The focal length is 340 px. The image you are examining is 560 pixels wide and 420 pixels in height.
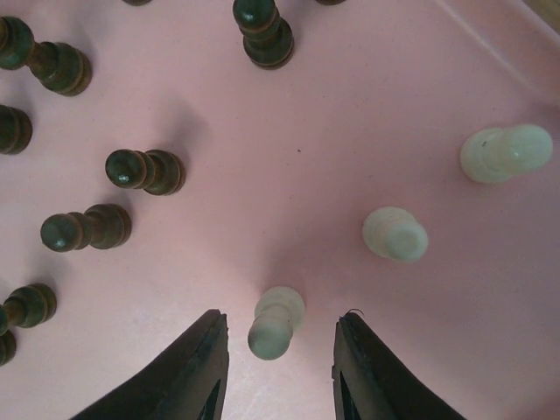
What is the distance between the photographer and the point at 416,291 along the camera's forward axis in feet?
0.36

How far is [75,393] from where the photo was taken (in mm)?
129

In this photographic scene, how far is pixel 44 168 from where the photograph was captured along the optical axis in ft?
0.41

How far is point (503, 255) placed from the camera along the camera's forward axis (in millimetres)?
104

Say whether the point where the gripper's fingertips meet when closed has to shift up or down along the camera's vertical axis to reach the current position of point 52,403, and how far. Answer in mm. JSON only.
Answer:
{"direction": "down", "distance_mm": 41}

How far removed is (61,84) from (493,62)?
13.9 cm

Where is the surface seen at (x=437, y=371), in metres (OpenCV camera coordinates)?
(0.050, 0.052, 0.108)

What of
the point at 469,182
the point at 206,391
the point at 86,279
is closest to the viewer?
the point at 206,391

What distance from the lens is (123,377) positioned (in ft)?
0.41

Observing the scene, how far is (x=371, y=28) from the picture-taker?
0.11 metres

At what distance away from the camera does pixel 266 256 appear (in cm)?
11.5

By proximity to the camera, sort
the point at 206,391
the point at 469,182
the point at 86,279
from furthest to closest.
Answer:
the point at 86,279 → the point at 469,182 → the point at 206,391

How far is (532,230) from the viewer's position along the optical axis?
10.2 cm

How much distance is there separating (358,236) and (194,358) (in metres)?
0.07

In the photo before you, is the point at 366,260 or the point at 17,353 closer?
the point at 366,260

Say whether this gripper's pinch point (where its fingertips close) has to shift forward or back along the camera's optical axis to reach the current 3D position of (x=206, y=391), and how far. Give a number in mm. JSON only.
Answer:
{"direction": "back", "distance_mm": 19}

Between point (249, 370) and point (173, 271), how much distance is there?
0.04 m

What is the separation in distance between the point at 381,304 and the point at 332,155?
0.165 feet

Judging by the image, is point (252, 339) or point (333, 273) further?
point (333, 273)

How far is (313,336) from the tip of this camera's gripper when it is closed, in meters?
0.02

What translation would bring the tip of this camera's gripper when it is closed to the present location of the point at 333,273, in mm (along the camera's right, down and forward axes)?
(16, -13, 17)

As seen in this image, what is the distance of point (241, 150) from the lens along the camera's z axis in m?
0.12

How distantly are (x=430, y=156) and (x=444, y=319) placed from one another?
0.05 meters

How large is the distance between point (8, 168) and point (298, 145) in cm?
11.1

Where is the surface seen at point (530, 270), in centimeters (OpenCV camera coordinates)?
(7.6, 1.9, 10.3)

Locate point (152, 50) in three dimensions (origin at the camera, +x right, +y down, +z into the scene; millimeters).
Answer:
(-44, -55, 118)
